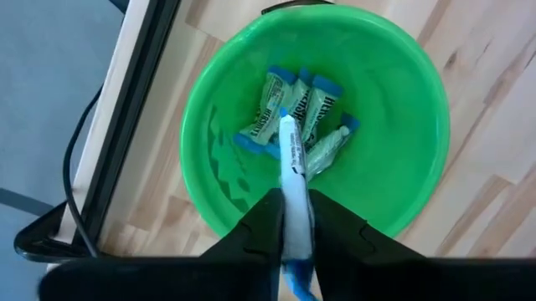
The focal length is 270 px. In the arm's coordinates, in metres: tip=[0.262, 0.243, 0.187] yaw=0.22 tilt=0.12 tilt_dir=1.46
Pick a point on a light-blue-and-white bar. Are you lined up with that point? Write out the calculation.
Light-blue-and-white bar: pixel (291, 175)
Going straight down, the gripper lands at: (295, 200)
Gap right in the picture: about -0.002 m
Gap up in the picture: about 0.012 m
Picture right, in the arm's axes = (cos(yaw), sin(yaw)) = (cos(0.22), sin(0.22)) = (0.976, 0.218)
Picture up, in the arm's axes = (-sin(yaw), cos(yaw)) = (-0.218, 0.976)
Move = gap right * picture right + gap up * picture up = -0.002 * (0.976, 0.218) + 0.012 * (-0.218, 0.976) = (-0.005, 0.011) m
Goal = tip + move = (0.262, 0.243) + (-0.005, 0.011) = (0.257, 0.254) m
Length of the move = sqrt((-0.005)^2 + 0.011^2) = 0.012 m
Lined up (within 0.02 m)? 0.012 < 0.02, so yes
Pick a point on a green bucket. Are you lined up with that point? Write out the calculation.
Green bucket: pixel (322, 125)
Going straight down, the gripper lands at: (295, 200)
Gap right in the picture: about 0.050 m
Gap up in the picture: about 0.005 m
Picture right, in the arm's axes = (cos(yaw), sin(yaw)) = (cos(0.22), sin(0.22)) = (0.976, 0.218)
Picture up, in the arm's axes = (-sin(yaw), cos(yaw)) = (-0.218, 0.976)
Move = gap right * picture right + gap up * picture up = 0.050 * (0.976, 0.218) + 0.005 * (-0.218, 0.976) = (0.048, 0.016) m
Goal = tip + move = (0.262, 0.243) + (0.048, 0.016) = (0.310, 0.259) m
Length of the move = sqrt(0.048^2 + 0.016^2) = 0.051 m
Lined up (within 0.02 m)? 0.051 >= 0.02, so no
